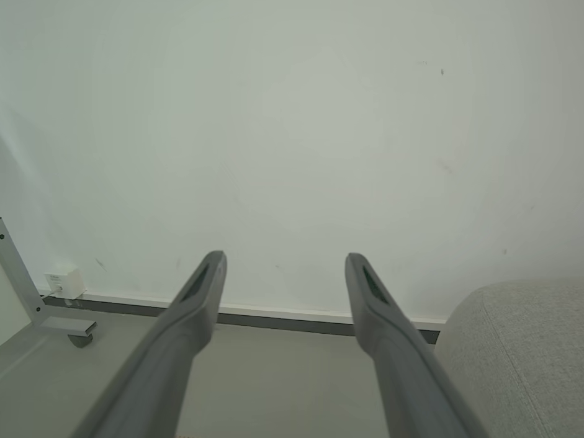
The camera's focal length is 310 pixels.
The seat near 570,354 lies at roughly 267 mm from the camera.
The camera is separated from the surface at 542,146 by 501 mm.
From the lens, the surface at 414,204 is about 587 mm away.
From where the picture was taken, the surface at 376,72 is about 509 mm away.
The surface at 457,318 appears at a camera distance of 405 mm.
The seat near 570,354 and the surface at 56,54 are 947 mm apart.
Relative to the camera, the surface at 56,54 sits at a depth of 609 mm.
